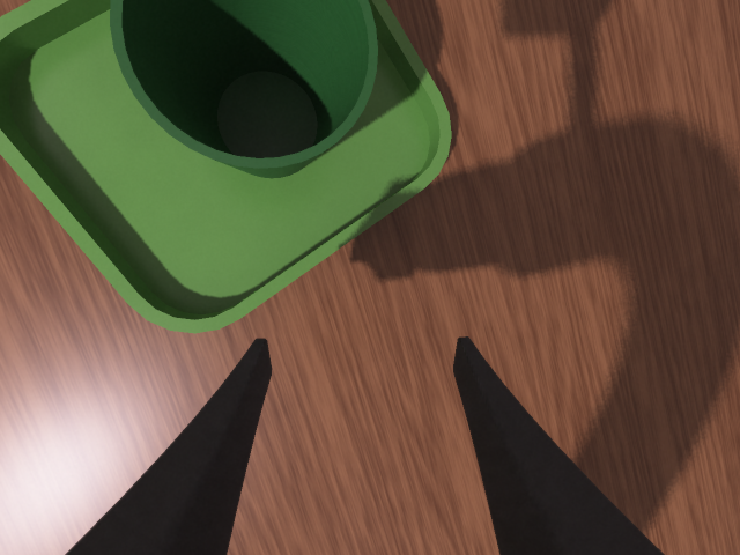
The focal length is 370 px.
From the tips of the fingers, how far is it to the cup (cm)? 14.3
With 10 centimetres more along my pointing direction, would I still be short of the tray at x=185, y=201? no
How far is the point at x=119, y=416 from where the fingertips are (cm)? 13.8
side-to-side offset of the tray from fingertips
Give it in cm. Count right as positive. -8.5
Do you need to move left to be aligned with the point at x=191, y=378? yes
